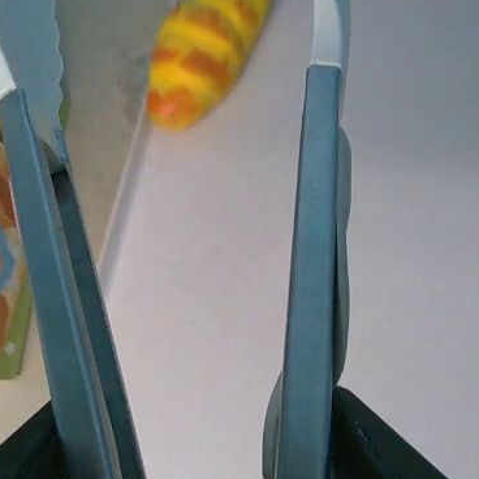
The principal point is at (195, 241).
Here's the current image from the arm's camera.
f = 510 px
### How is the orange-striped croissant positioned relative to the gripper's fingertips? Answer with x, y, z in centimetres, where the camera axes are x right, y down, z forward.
[0.5, -15.8, 22.3]

